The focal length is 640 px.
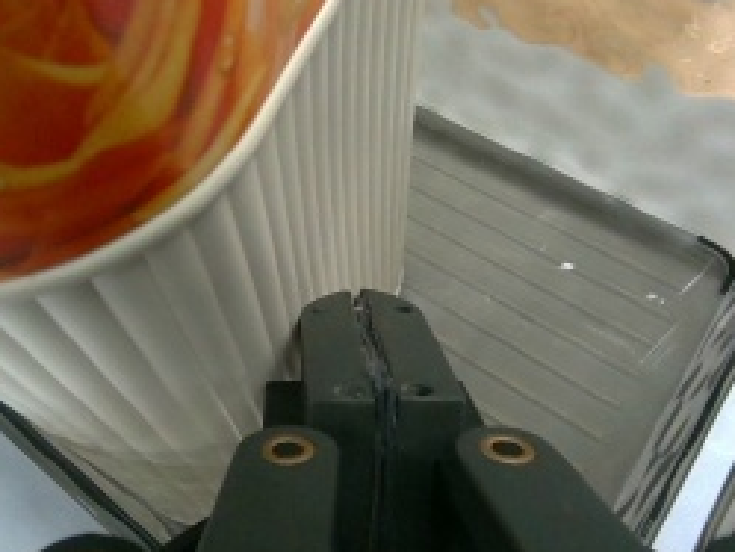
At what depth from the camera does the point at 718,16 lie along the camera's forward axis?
0.147 metres

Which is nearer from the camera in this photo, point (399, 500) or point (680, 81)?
point (399, 500)

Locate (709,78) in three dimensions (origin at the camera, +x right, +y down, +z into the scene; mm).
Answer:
(78, -45, 157)

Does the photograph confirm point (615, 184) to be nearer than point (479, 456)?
No

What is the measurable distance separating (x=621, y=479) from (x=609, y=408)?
0.059 ft

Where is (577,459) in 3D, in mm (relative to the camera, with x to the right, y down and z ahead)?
(51, 45, 161)

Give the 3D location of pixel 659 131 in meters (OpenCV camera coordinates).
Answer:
(0.074, -0.037, 0.175)

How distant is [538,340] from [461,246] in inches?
1.39

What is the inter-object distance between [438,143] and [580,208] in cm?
4.8

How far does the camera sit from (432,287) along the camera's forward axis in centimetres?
18.5

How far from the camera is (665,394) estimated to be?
0.557 feet

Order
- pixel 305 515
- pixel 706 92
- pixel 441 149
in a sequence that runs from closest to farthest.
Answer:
1. pixel 305 515
2. pixel 706 92
3. pixel 441 149

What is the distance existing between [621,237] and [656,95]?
4.2 cm

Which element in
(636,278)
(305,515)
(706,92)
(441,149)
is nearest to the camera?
(305,515)

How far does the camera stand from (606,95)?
0.579 ft

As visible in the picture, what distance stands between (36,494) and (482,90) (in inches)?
6.62

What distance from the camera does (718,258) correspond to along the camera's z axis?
19.0 cm

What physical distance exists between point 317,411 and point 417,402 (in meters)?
0.012

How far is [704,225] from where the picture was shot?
0.619 ft

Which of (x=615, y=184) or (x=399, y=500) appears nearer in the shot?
(x=399, y=500)

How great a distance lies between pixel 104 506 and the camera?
15.0cm

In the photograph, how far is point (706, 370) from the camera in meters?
0.158

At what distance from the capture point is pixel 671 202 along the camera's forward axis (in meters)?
0.189
